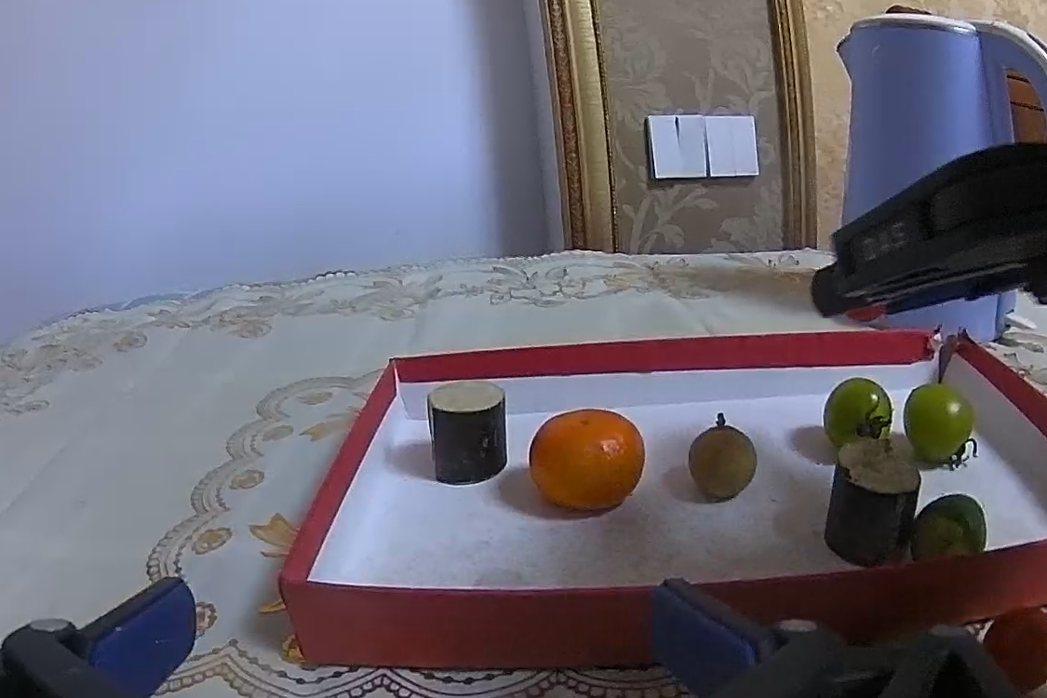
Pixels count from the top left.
I'd like to know the width of the orange mandarin at (585, 458). Tell me briefly.
Answer:
I'd put it at 4.6 centimetres.
How far into the scene is the brownish fruit at (720, 463), counting from the camera? Tell me briefly.
Answer:
Roughly 25.3 centimetres.
How far from the brownish fruit at (720, 463) is the orange mandarin at (585, 458)? Tell me briefly.
Answer:
~5.6 centimetres
